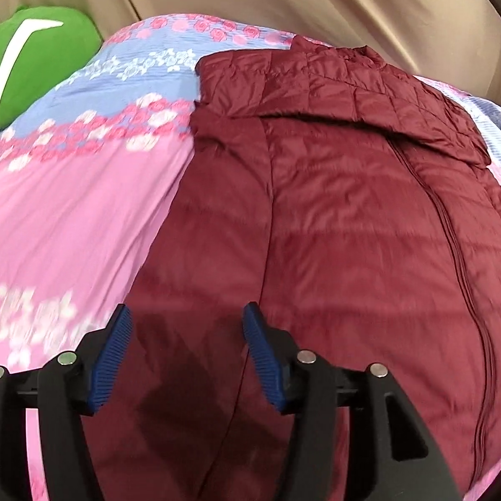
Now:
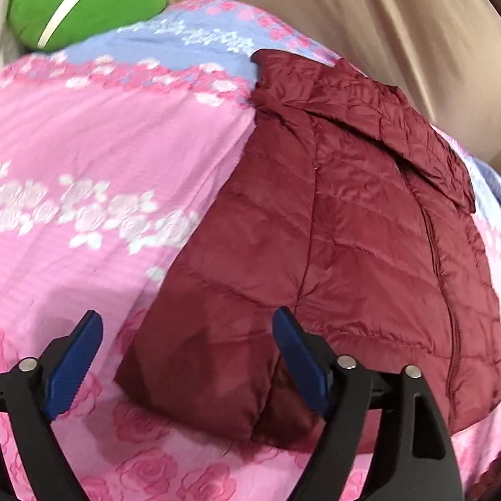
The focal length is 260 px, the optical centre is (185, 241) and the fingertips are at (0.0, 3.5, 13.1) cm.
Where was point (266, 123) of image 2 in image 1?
[200, 156]
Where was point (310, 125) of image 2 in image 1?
[264, 135]
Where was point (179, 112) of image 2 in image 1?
[107, 173]
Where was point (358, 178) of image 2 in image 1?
[335, 188]
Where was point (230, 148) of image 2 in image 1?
[157, 206]
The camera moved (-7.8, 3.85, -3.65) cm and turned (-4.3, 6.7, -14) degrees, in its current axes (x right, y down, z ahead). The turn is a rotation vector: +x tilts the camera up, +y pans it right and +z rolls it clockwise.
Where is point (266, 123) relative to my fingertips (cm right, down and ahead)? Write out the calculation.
Match in image 1: (200, 156)
Lens distortion: too large to triangulate
Depth ≈ 25.1 cm
Right of the camera ≈ 8.8 cm
Down from the camera ≈ -12.8 cm
From the fingertips = (right, down, depth) − fingertips = (8.8, -12.8, 25.1) − (0.0, 3.5, 13.1) = (8.8, -16.3, 12.0) cm
Between the fingers? no
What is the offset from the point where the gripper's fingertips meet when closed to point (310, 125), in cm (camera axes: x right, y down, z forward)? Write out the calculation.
Match in image 1: (264, 135)
Lens distortion: too large to triangulate
Depth ≈ 26.3 cm
Right of the camera ≈ 15.0 cm
Down from the camera ≈ -14.0 cm
From the fingertips = (right, down, depth) − fingertips = (15.0, -14.0, 26.3) − (0.0, 3.5, 13.1) = (15.0, -17.5, 13.2) cm
Between the fingers? no
